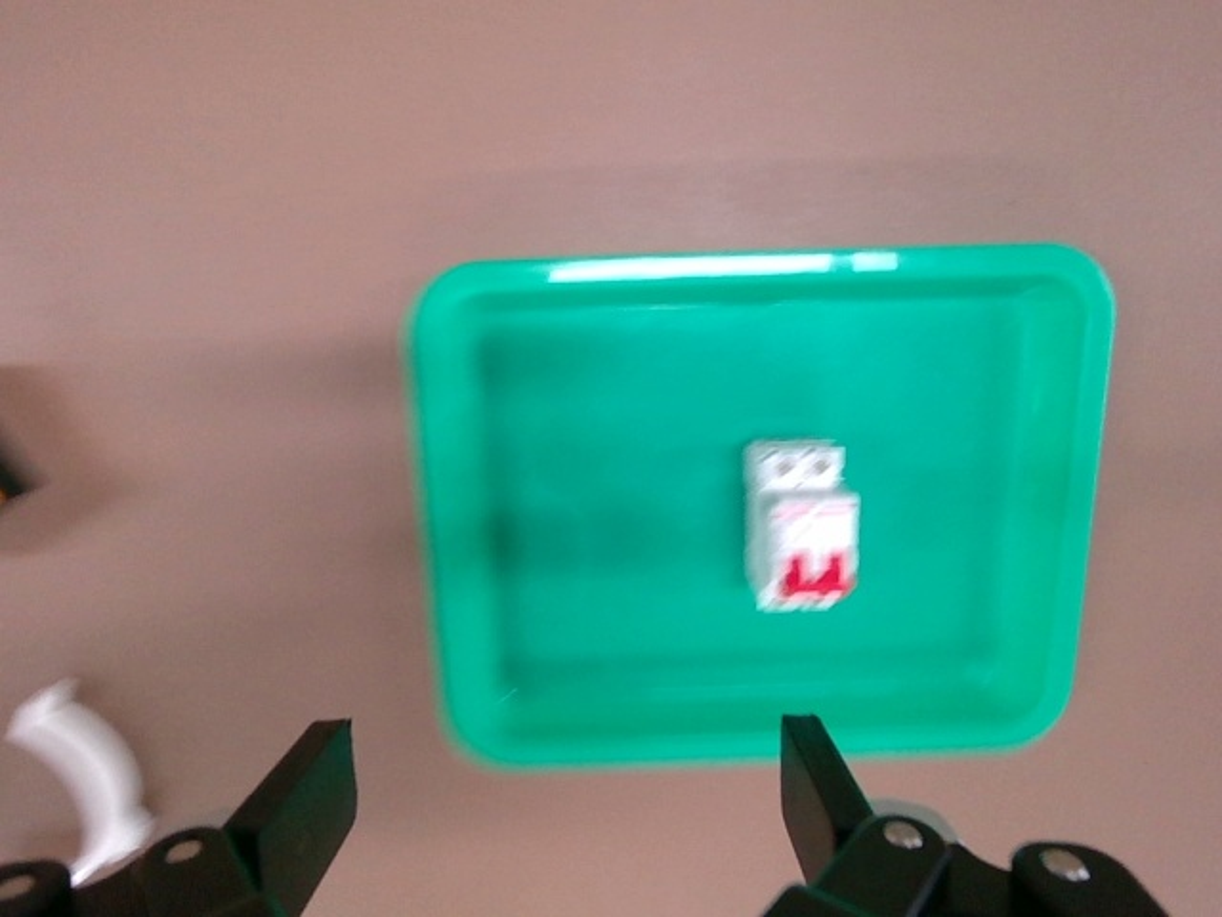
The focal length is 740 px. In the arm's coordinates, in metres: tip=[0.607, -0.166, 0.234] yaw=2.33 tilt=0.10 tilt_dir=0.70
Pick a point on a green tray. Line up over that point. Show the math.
Green tray: at (596, 392)
Where the gripper would land: (593, 482)
Gap right in the picture ≈ 0.002 m
Gap up in the picture ≈ 0.047 m
Picture right, in the arm's axes = (cos(yaw), sin(yaw)) = (cos(2.33), sin(2.33)) = (-0.688, 0.725)
Picture up, in the arm's axes = (-sin(yaw), cos(yaw)) = (-0.725, -0.688)
Move = gap right · picture right + gap up · picture up = 0.002 · (-0.688, 0.725) + 0.047 · (-0.725, -0.688) = (-0.035, -0.031) m
Goal = tip + move = (0.607, -0.166) + (-0.035, -0.031) = (0.572, -0.197) m
Distance to move = √((-0.035)² + (-0.031)²) = 0.047 m
Already lined up (within 0.02 m)? 0.047 ≥ 0.02, so no
